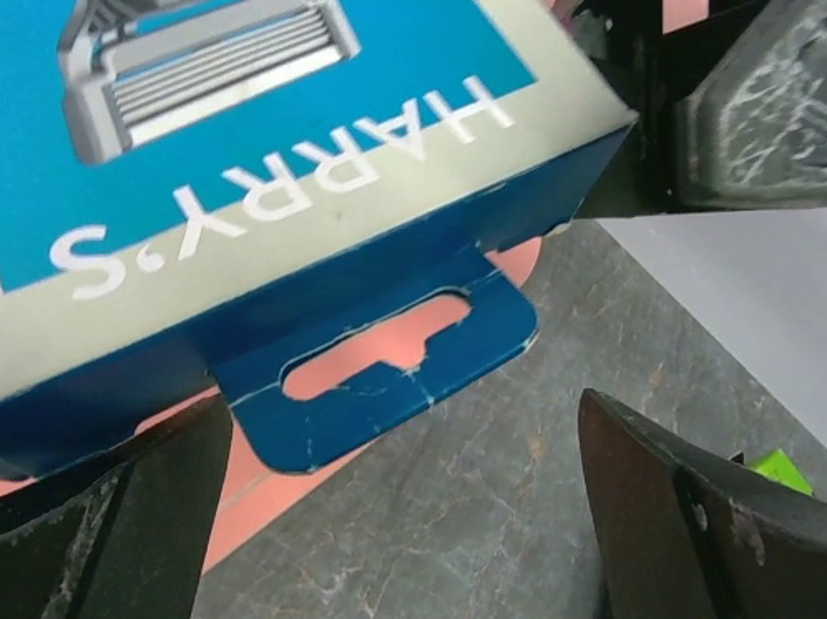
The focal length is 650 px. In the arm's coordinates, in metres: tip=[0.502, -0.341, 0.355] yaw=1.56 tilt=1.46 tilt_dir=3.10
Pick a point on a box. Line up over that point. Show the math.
Box: pixel (176, 156)
Spot straight below the gripper: (402, 407)
Gap right in the picture ~ -0.052 m
Gap up in the picture ~ 0.008 m
Picture right, in the arm's axes = (cos(yaw), sin(yaw)) = (cos(1.56), sin(1.56)) = (0.011, 1.000)
Picture up, in the arm's axes = (-sin(yaw), cos(yaw)) = (-1.000, 0.011)
Move = gap right * picture right + gap up * picture up = -0.052 * (0.011, 1.000) + 0.008 * (-1.000, 0.011) = (-0.009, -0.052) m
Goal = tip + move = (0.502, -0.341) + (-0.009, -0.052) = (0.493, -0.393) m
Distance to move = sqrt((-0.009)**2 + (-0.052)**2) = 0.053 m
Lined up before the move (within 0.02 m)? 0.053 >= 0.02, so no
